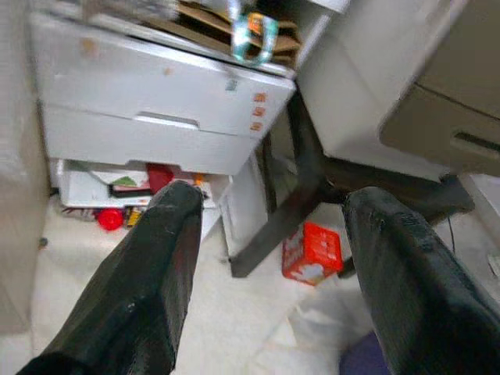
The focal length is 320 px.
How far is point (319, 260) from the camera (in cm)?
81.4
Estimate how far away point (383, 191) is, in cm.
9.4
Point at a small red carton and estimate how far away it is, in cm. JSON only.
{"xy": [311, 251], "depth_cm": 81.6}
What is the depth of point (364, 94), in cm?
46.0
